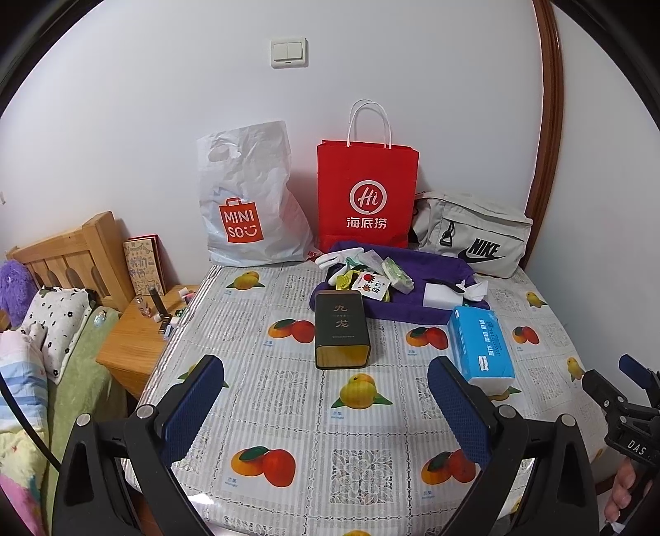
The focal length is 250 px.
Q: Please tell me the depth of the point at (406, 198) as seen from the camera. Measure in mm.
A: 549 millimeters.
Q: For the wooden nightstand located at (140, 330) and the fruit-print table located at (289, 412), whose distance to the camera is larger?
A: The wooden nightstand.
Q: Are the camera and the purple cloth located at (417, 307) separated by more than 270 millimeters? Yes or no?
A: Yes.
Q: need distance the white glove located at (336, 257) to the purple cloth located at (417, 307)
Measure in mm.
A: 206 millimeters.
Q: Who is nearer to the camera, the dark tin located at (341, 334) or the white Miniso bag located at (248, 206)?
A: The dark tin.
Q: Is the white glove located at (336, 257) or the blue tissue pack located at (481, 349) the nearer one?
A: The blue tissue pack.
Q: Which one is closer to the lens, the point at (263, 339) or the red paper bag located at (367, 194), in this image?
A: The point at (263, 339).
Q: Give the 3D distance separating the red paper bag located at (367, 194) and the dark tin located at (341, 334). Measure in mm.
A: 341 millimeters.
